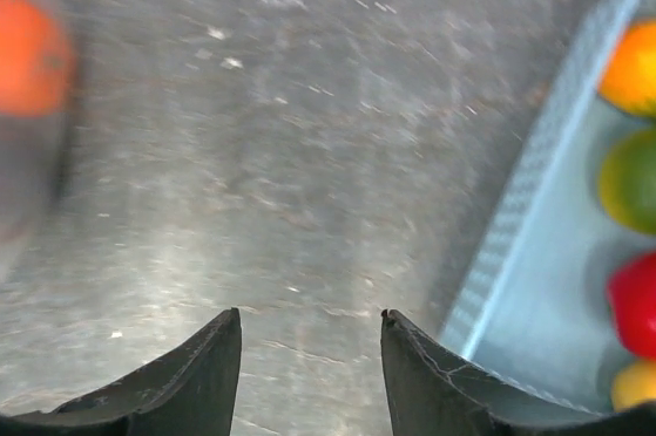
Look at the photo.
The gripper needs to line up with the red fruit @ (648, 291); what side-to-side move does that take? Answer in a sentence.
The off-center distance of the red fruit @ (648, 291) from the gripper centerline is 21.9 centimetres to the right.
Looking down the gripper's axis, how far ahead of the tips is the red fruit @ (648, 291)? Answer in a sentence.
The forward offset of the red fruit @ (648, 291) from the gripper's fingertips along the tool axis is 9.0 centimetres.
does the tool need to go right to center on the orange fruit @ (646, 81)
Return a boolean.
True
